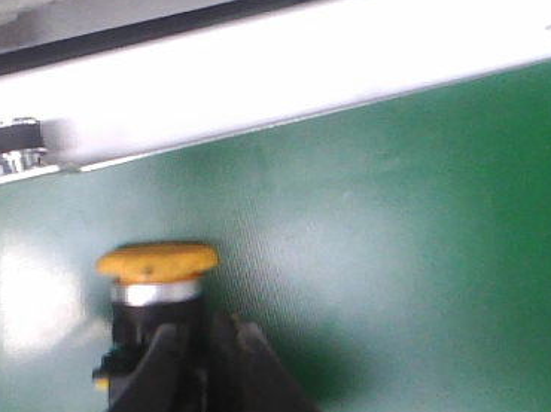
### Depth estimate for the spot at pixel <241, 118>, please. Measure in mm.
around 251 millimetres

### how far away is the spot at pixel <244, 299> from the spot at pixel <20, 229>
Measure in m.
around 0.077 metres

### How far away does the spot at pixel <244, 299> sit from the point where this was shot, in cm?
around 23.5 centimetres

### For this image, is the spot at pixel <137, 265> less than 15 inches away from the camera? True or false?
true

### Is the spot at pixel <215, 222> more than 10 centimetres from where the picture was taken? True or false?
true

